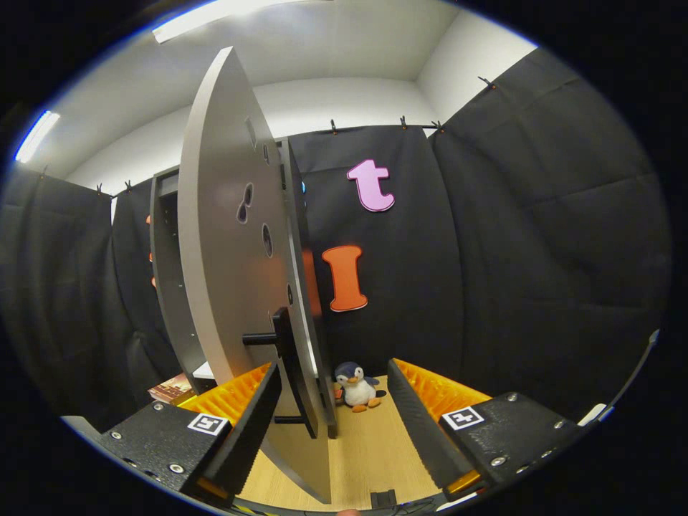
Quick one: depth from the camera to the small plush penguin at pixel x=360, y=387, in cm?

about 66.3 cm

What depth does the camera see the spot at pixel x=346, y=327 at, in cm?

about 92.2 cm

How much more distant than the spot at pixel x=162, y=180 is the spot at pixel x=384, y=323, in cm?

about 47.2 cm

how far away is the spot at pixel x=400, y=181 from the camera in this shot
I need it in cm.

about 93.9 cm

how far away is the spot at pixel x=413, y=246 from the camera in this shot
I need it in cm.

about 93.0 cm

